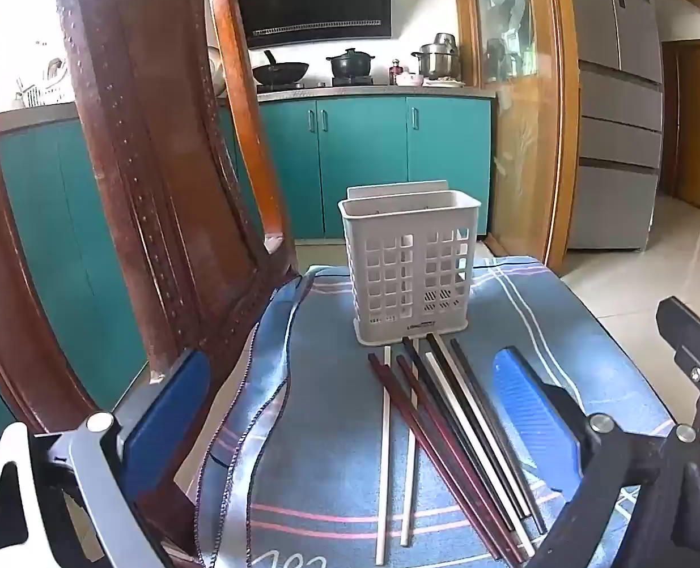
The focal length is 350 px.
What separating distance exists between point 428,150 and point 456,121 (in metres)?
0.200

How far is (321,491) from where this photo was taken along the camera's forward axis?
237 mm

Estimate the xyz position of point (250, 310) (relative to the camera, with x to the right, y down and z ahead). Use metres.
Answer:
(-0.106, 0.029, 0.364)

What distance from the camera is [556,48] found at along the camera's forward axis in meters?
0.783

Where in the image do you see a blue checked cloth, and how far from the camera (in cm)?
[319, 500], 22.9 cm

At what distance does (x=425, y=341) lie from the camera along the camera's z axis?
0.397 metres

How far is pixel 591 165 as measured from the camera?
4.427ft

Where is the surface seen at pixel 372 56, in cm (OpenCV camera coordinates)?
(11.9, -120.5, 156.9)

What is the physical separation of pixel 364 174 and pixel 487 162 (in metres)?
0.626

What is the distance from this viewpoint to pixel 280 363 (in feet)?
1.211

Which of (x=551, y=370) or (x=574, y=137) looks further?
(x=574, y=137)

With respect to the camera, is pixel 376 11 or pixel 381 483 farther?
pixel 376 11

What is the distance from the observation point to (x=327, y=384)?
34.9 centimetres

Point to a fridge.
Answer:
(620, 86)

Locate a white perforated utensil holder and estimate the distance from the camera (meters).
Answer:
(410,265), 0.358 meters

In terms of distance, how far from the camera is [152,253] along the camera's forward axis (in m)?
0.220

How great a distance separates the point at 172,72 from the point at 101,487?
32.7 cm

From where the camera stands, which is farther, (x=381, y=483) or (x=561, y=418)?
(x=381, y=483)

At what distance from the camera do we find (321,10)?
1.490m

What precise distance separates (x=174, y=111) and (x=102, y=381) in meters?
0.796
